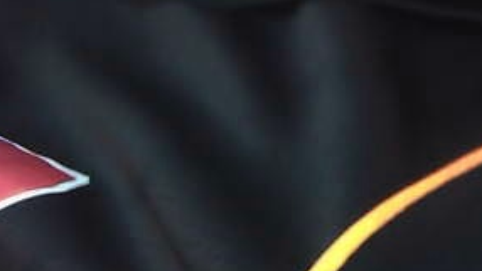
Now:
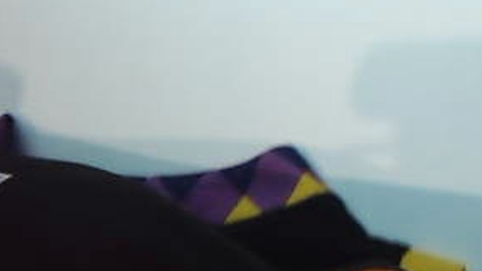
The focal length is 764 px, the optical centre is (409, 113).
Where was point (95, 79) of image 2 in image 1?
out of view
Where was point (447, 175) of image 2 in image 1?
out of view
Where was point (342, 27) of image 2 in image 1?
out of view
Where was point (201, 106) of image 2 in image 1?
out of view
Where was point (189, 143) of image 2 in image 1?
out of view
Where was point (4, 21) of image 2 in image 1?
out of view
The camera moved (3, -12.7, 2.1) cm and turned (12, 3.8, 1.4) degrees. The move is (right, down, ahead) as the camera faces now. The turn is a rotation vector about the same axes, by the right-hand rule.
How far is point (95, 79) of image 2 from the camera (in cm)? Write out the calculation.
In image 1: out of view, so can't triangulate
Depth ≈ 34.2 cm
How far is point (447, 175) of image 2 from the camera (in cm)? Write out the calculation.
In image 1: out of view, so can't triangulate
Depth ≈ 25.1 cm
